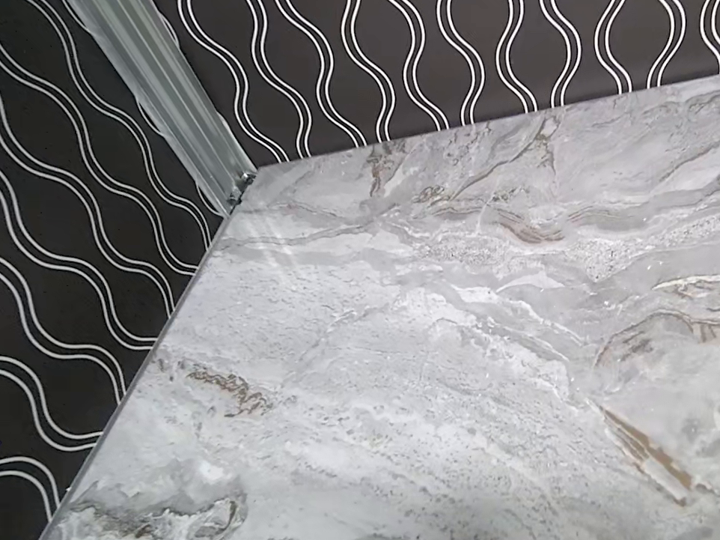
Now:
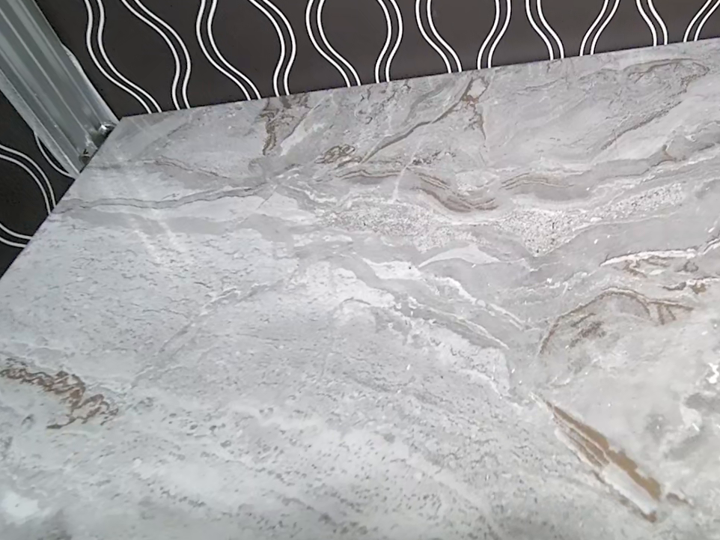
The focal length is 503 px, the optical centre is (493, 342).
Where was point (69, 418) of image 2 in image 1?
[239, 409]
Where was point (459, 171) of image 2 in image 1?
[531, 206]
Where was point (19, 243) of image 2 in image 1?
[188, 272]
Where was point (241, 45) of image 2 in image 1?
[351, 101]
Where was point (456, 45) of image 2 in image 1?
[532, 87]
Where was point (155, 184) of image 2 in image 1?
[288, 225]
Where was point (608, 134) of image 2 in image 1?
[667, 166]
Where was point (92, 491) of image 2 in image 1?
[258, 463]
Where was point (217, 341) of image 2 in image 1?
[340, 352]
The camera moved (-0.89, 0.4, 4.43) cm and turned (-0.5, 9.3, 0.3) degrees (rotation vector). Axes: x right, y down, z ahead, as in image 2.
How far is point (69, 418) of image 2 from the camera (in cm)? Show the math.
Same point in image 1: (239, 409)
Lens distortion: small
Corrected for the turn = (239, 409) rotated by (0.5, -9.3, -0.3) degrees = (127, 413)
Disparity in x = 127 - 69 = 58 px
Pixels from centre = 127 - 493 = -366 px
Depth = (focal length · move right - pixels from centre · move ahead) / disparity = (503 · (-0.89) - (-366) · 4.43) / 58 = (-447.67 - (-1621.38)) / 58 = 1173.71 / 58 = 20.2 cm
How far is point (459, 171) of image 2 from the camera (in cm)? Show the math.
Same point in image 1: (531, 206)
Lens distortion: small, but non-square pixels can throw off triangulation
Depth ≈ 28.4 cm
